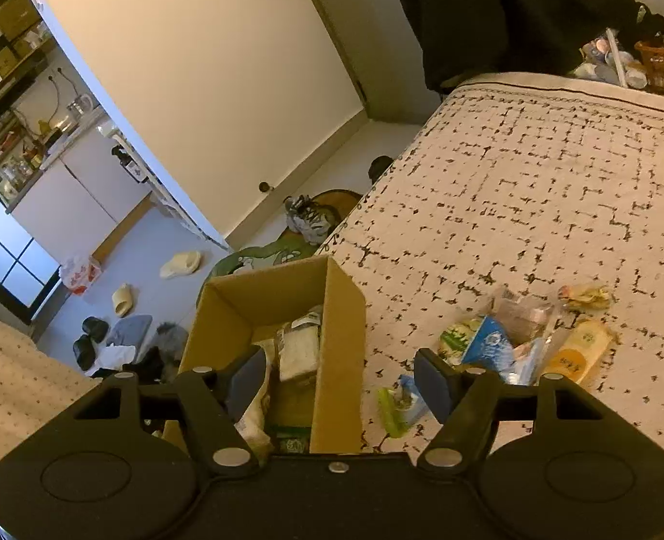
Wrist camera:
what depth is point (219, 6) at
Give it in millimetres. ~988 millimeters.
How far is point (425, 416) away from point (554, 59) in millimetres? ~582 millimeters.
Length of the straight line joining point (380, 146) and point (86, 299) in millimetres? ~1866 millimeters.
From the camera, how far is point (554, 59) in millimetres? ~443 millimeters.
